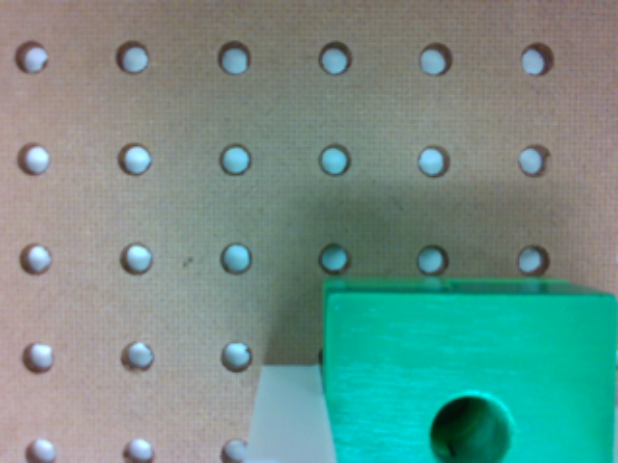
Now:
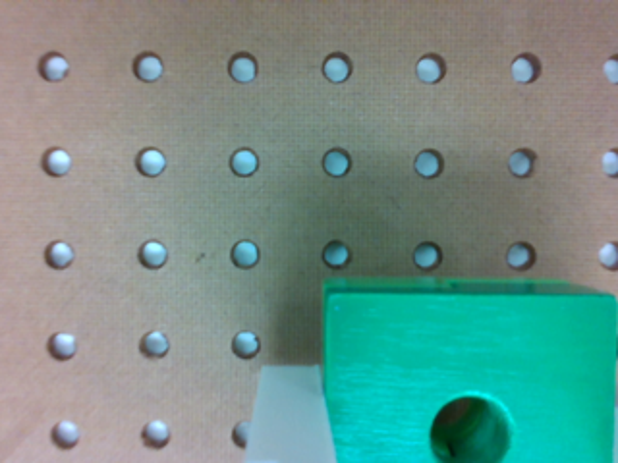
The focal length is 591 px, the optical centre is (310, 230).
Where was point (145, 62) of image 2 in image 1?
[130, 53]
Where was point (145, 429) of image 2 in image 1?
[127, 448]
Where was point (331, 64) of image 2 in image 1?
[329, 55]
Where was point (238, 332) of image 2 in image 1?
[228, 343]
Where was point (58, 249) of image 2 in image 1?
[35, 253]
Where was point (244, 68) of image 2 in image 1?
[235, 59]
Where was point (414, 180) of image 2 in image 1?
[417, 179]
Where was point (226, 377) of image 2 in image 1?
[216, 391]
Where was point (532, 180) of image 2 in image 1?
[544, 179]
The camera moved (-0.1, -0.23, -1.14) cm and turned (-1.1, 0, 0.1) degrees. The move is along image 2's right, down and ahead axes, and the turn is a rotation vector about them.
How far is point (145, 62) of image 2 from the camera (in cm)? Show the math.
Same point in image 1: (130, 53)
Lens distortion: small
Without the rotation = (130, 53) rotated by (1.1, 0, -0.1) degrees = (129, 41)
Disparity in y = 41 - 62 = -21 px
Pixels from centre = 41 - 230 = -189 px
Depth = (focal length · move down - pixels from centre · move ahead) / disparity = (591 · (-0.23) - (-189) · (-1.14)) / (-21) = (-135.93 - 215.46) / (-21) = -351.39 / (-21) = 16.7 cm
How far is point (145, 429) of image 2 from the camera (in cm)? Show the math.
Same point in image 1: (127, 448)
Lens distortion: small
Without the rotation = (127, 448) rotated by (1.1, 0, -0.1) degrees = (129, 436)
Disparity in x = 129 - 145 = -16 px
Pixels from centre = 129 - 310 = -181 px
Depth = (focal length · move right - pixels from centre · move ahead) / disparity = (591 · (-0.1) - (-181) · (-1.14)) / (-16) = (-59.1 - 206.34) / (-16) = -265.44 / (-16) = 16.6 cm
